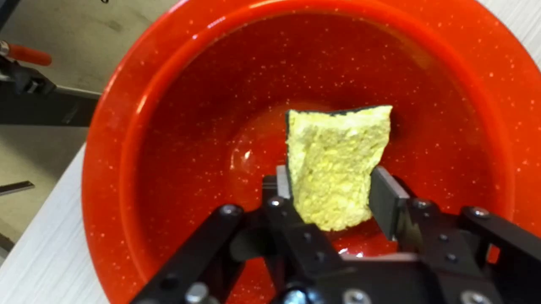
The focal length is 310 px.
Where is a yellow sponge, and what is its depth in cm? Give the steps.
Position in the image: (338, 160)
Endpoints: (338, 113), (344, 229)
Span in pixels = √((344 − 338)² + (229 − 113)²) = 116 px
True span ≈ 6.4 cm
Depth = focal length × true span ÷ span in pixels = 310 × 6.4 ÷ 116 = 17.1 cm
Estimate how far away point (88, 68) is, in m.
1.257
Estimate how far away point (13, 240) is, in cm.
117.8
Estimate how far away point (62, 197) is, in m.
0.189
